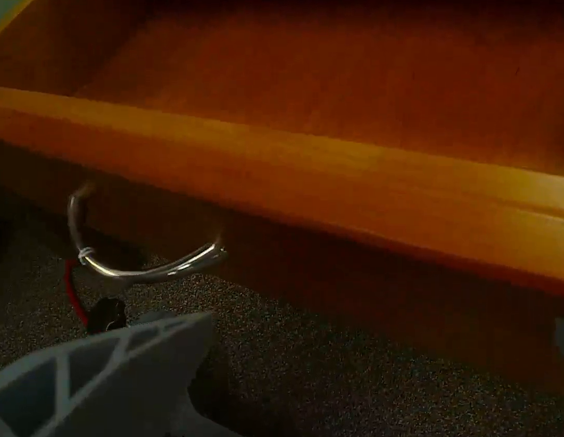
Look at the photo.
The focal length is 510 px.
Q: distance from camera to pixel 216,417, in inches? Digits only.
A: 31.1
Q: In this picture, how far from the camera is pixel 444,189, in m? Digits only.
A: 0.126
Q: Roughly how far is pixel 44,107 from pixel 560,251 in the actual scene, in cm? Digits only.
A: 24.6
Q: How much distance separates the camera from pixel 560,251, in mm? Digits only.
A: 96
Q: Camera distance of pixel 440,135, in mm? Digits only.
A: 236
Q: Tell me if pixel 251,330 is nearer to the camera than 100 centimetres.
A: yes
